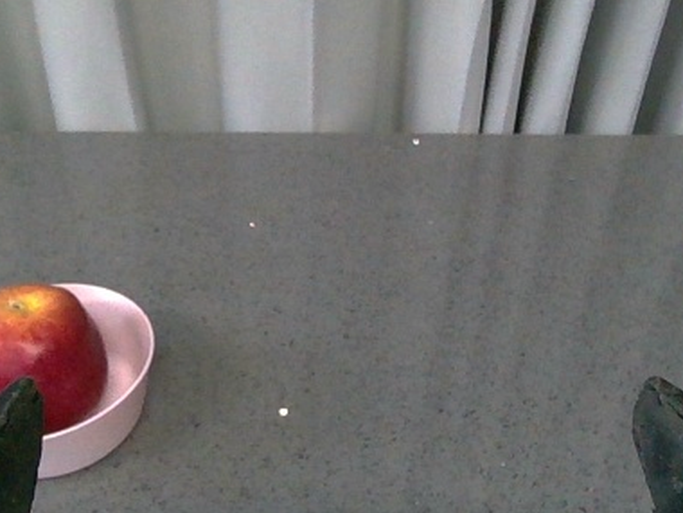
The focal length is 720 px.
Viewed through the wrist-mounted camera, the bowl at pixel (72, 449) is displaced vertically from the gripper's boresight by 19.8 cm down.
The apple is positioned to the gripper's left.
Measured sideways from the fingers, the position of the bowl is 11.1 cm left.
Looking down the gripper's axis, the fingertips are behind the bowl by 17.7 cm.
